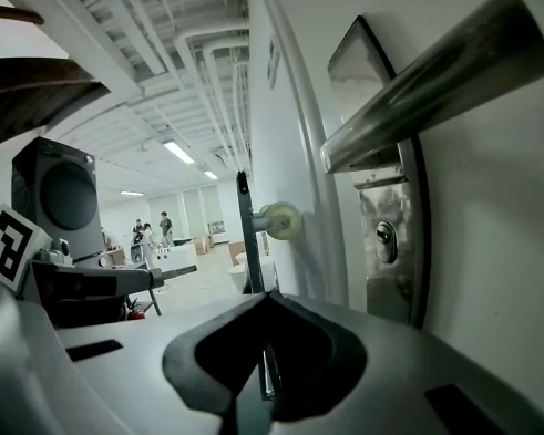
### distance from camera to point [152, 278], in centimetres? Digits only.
15.9

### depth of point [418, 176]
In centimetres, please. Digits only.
9.0

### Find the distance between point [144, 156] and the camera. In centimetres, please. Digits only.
271.4

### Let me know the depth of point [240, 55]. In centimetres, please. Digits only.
97.5

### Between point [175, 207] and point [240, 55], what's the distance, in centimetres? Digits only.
433.3

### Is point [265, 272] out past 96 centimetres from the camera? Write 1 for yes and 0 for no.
1

